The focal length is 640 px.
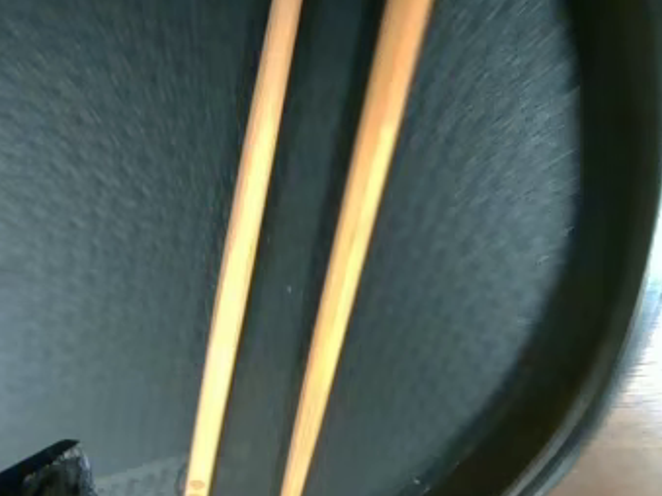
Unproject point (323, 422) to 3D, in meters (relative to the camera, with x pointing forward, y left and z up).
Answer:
(0.205, 0.002, -0.056)

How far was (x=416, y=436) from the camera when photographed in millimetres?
207

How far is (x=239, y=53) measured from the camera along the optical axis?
0.449 feet

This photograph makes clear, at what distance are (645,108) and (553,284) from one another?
0.052 m

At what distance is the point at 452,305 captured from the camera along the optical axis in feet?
0.572

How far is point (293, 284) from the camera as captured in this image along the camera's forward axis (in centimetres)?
17.2

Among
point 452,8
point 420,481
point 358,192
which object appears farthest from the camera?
point 420,481

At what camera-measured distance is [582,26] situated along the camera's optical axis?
5.08 inches

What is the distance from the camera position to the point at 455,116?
14.2 cm

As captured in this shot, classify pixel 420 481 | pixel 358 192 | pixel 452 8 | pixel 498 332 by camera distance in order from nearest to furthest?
pixel 452 8
pixel 358 192
pixel 498 332
pixel 420 481

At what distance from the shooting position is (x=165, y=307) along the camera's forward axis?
0.179 m

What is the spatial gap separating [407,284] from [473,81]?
58 mm

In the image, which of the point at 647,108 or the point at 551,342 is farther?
the point at 551,342

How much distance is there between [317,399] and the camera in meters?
0.198

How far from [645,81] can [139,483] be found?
20.3 centimetres

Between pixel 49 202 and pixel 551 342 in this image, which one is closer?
pixel 49 202

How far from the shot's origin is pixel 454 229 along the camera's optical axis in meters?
0.160

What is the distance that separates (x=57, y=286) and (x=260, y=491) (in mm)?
103

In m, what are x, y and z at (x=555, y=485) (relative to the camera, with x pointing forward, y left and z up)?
(0.212, -0.078, -0.082)

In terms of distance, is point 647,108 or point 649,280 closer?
point 647,108

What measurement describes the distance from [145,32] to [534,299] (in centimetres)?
11.8

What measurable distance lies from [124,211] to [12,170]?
2.6 centimetres

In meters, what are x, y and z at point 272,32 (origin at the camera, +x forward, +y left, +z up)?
(0.132, 0.012, 0.045)
